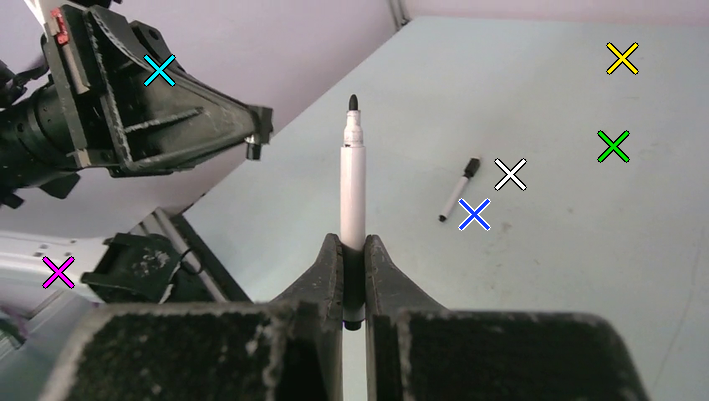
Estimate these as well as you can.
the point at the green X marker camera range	43 centimeters
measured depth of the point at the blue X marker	44 centimeters
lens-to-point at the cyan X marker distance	21 centimeters
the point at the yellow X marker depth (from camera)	53 centimeters
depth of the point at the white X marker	46 centimeters
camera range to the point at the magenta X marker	38 centimeters
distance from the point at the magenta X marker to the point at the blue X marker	47 centimeters
